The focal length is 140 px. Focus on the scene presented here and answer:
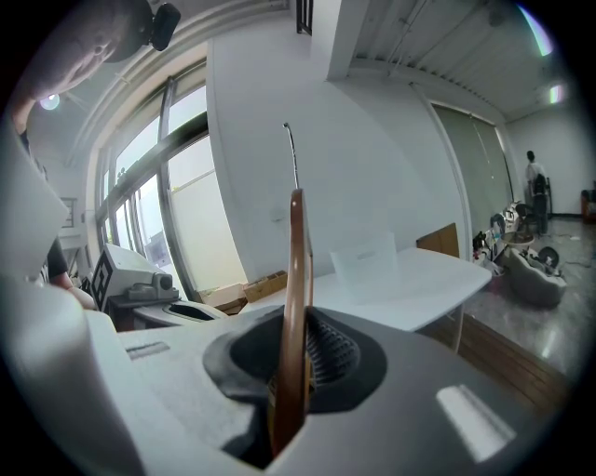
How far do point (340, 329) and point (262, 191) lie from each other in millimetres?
1061

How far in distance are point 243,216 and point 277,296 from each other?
2.065 feet

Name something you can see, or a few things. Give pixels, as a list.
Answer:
- hanger (296,278)

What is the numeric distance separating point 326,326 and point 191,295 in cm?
199.4

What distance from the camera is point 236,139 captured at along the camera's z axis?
974 mm

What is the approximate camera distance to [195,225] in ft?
4.62

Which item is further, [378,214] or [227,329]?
[378,214]

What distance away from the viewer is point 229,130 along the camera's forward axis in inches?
38.08

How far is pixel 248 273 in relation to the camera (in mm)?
1040

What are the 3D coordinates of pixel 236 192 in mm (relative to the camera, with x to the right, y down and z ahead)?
(-481, -344, 1010)

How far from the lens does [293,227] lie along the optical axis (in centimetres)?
11.7

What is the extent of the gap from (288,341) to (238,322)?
0.03 meters

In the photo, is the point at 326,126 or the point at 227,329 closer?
the point at 227,329

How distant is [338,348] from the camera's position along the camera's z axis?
0.07m

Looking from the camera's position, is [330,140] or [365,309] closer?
[365,309]

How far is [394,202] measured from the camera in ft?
3.29

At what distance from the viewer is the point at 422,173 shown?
98.2cm

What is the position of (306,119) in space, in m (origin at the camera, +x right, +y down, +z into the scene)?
(0.070, -0.970, 0.956)
